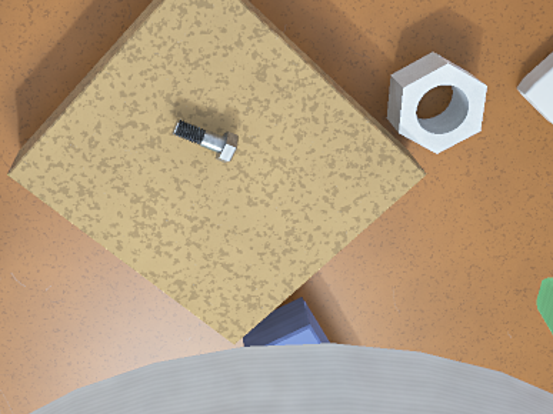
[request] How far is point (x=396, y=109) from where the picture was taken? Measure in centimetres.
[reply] 34.2 centimetres.
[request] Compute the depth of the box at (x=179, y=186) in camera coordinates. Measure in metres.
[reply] 0.328 metres.
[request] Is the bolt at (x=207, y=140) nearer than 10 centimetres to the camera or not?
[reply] No.
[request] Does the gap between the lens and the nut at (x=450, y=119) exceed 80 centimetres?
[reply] No.
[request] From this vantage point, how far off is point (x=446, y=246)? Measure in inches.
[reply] 15.7 inches.
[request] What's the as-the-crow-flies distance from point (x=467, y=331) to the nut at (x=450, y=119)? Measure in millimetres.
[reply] 137 millimetres.
